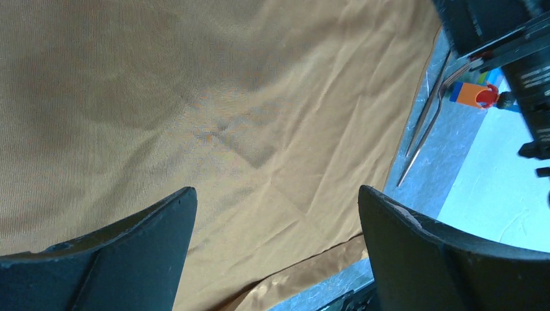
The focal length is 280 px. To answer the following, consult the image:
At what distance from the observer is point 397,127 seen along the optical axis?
394 millimetres

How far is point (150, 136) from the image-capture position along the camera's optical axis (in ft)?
0.599

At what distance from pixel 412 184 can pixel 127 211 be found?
481 millimetres

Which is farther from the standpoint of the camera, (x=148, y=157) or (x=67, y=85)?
(x=148, y=157)

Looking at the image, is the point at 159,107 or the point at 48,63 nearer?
the point at 48,63

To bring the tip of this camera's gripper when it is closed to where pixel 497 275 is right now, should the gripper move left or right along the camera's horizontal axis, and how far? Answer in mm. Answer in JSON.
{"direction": "right", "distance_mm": 44}

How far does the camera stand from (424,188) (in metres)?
0.579

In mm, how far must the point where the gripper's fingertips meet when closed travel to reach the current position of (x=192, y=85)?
95

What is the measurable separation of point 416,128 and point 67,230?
44.7 centimetres

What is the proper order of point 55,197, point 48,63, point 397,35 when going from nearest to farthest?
point 48,63
point 55,197
point 397,35

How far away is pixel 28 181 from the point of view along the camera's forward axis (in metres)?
0.150

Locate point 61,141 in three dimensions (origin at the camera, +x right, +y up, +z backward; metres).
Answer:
(-0.120, 0.008, -0.153)

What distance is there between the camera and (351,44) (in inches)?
10.57

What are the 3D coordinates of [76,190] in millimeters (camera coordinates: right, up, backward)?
(-122, -21, -167)

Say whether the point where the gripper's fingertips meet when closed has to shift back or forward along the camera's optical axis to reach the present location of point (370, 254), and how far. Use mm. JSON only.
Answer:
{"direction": "back", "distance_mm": 22}

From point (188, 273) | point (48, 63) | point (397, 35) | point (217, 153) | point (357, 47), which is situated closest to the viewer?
point (48, 63)

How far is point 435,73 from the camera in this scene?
405 millimetres

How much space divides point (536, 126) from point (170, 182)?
0.341 metres

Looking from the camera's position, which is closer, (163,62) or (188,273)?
(163,62)

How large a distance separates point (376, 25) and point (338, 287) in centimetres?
42.0

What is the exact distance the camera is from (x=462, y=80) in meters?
0.440

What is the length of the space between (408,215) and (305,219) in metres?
0.247

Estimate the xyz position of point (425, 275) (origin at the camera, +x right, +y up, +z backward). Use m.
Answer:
(0.042, -0.034, -0.080)

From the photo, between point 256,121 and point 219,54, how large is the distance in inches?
2.48

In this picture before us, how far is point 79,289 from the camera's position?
6.1 cm

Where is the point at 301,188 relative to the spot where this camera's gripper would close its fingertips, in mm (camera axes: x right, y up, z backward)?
(26, -17, -159)

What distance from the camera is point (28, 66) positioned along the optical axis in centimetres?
13.3
